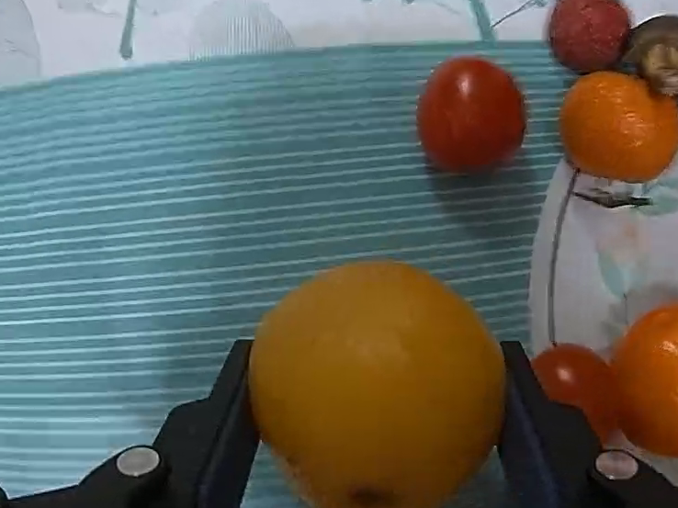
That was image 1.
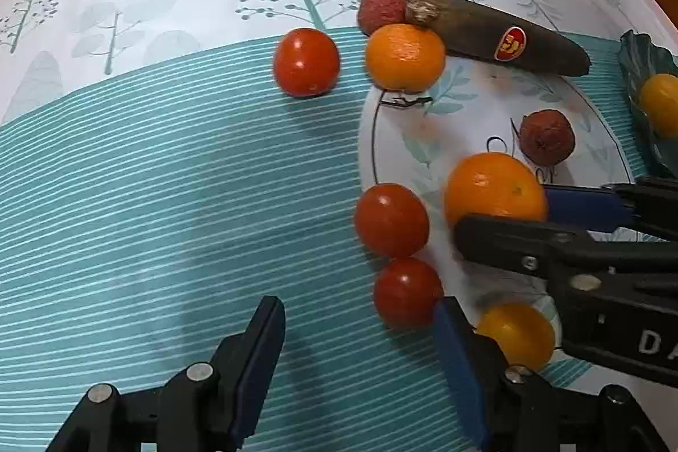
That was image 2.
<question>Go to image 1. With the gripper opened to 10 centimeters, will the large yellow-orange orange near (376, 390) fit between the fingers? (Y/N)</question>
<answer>Y</answer>
